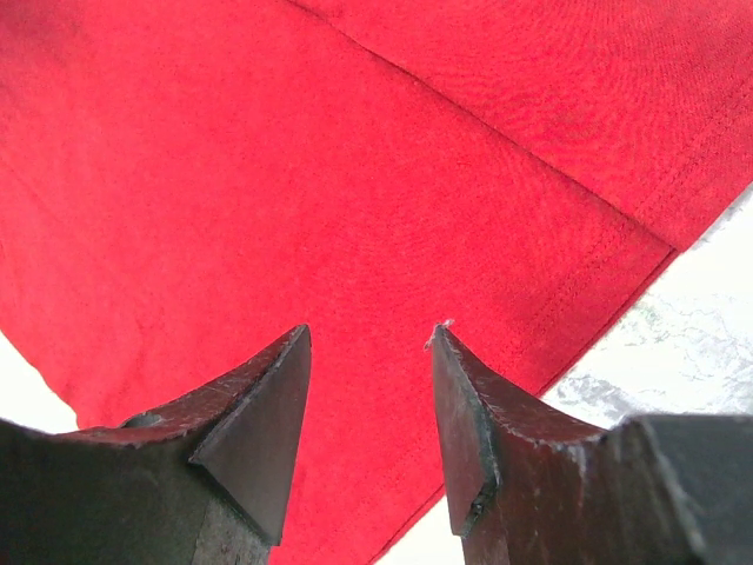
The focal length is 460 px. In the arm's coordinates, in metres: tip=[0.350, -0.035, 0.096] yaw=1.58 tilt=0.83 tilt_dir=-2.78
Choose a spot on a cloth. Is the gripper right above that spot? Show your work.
Cloth: pixel (228, 175)
Spot straight below the gripper: (437, 300)
Offset right in the picture ≈ -0.123 m
Offset up in the picture ≈ 0.065 m
Picture right, in the arm's axes = (cos(yaw), sin(yaw)) = (cos(1.58), sin(1.58)) = (-0.009, 1.000)
Picture up, in the arm's axes = (-sin(yaw), cos(yaw)) = (-1.000, -0.009)
Move = offset right × picture right + offset up × picture up = -0.123 × (-0.009, 1.000) + 0.065 × (-1.000, -0.009) = (-0.064, -0.124) m
Target = tip + move = (0.350, -0.035) + (-0.064, -0.124) = (0.286, -0.159) m
Distance to move = √((-0.064)² + (-0.124)²) = 0.140 m
Lined up (within 0.02 m)? 0.140 ≥ 0.02, so no
